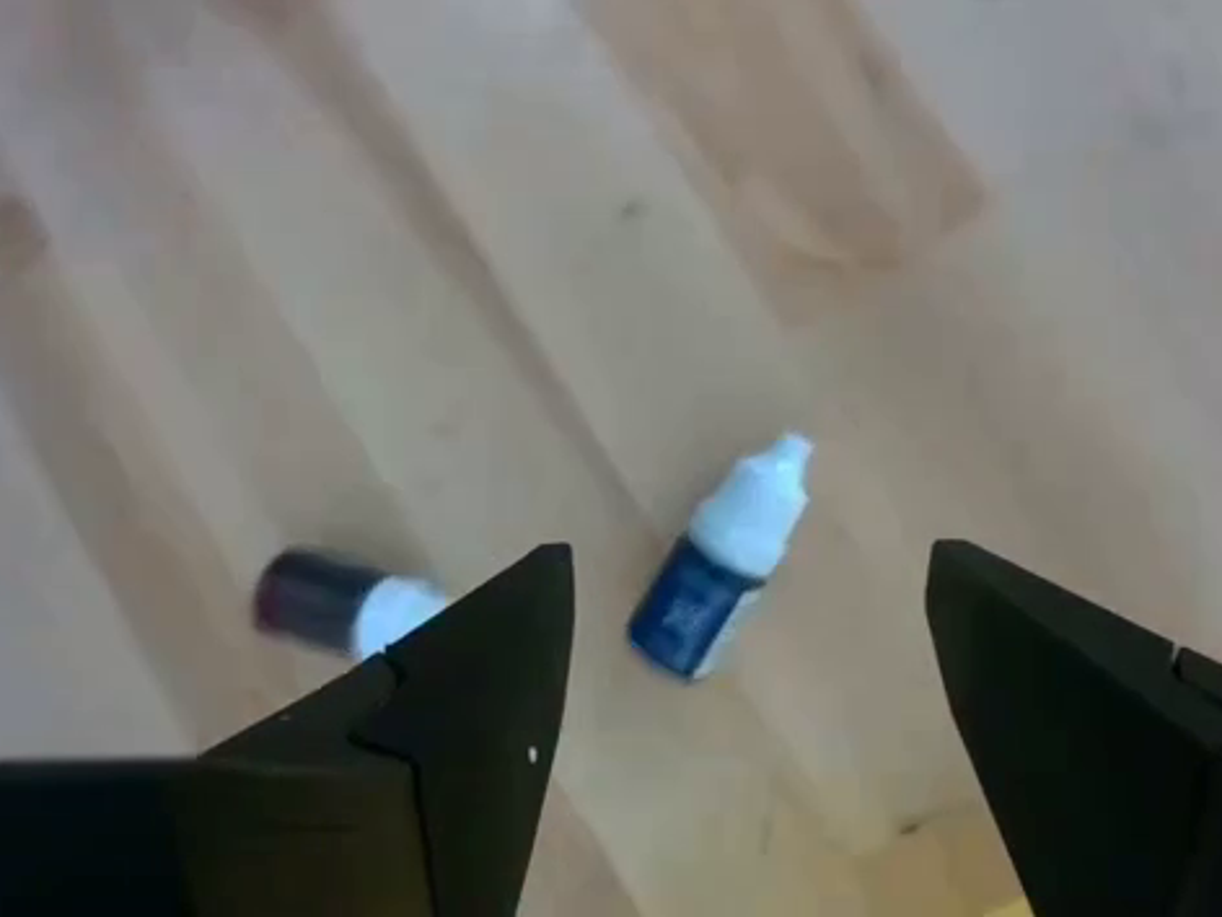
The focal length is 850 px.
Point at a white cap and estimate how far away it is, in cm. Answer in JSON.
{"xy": [754, 506], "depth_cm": 14.9}
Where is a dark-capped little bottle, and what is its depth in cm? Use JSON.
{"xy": [343, 602], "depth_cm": 17.0}
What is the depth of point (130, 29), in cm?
18.9
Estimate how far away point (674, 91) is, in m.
0.162
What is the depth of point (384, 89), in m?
0.175
